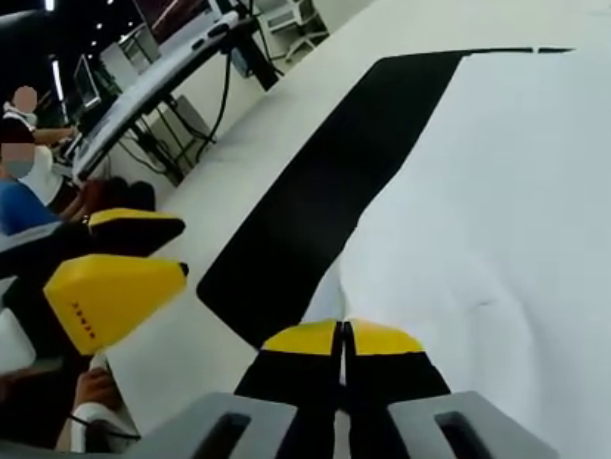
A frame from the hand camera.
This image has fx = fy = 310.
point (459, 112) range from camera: 0.194 m
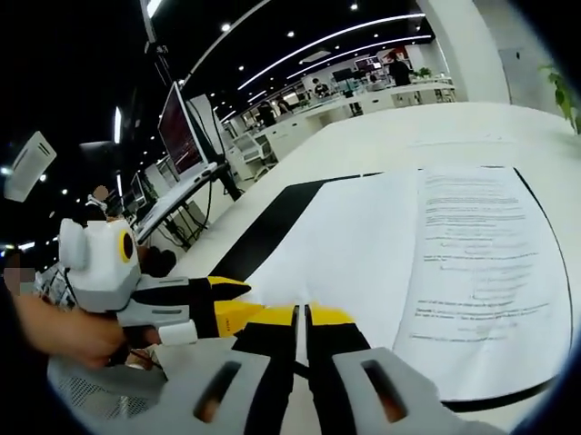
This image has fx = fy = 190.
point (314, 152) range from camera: 0.602 m
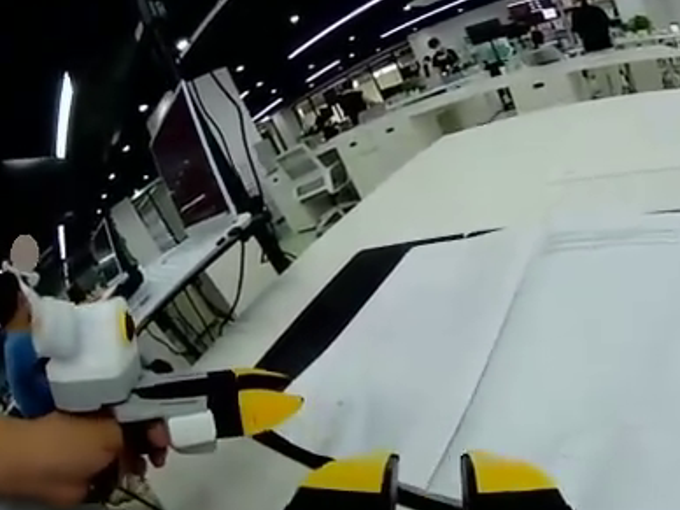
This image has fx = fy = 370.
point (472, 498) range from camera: 0.075 m
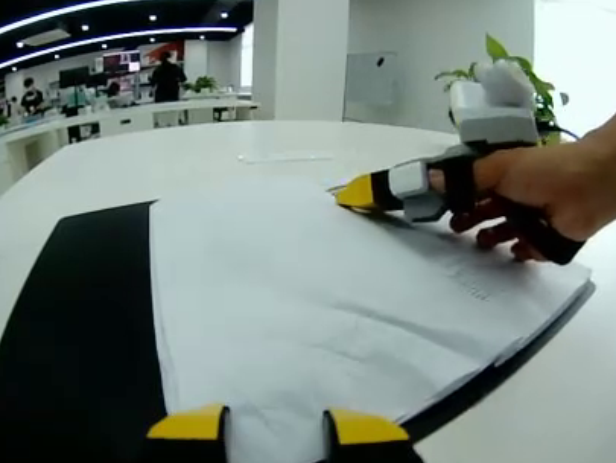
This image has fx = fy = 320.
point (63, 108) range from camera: 3.943 m
